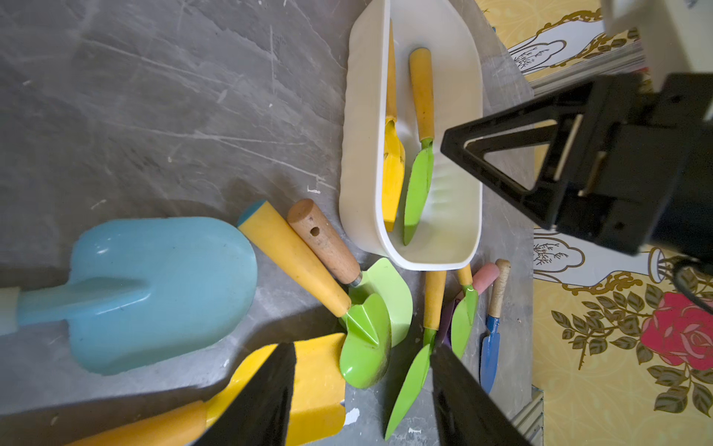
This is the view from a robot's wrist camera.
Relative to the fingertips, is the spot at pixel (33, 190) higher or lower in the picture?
higher
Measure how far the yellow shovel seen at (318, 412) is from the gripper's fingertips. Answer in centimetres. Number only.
13.4
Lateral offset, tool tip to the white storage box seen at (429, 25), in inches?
3.0 to the right
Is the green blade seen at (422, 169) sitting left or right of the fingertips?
right
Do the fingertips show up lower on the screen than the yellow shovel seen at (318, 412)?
no
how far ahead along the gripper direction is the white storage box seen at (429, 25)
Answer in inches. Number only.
10.1
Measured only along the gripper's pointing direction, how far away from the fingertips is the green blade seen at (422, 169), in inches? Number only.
7.5
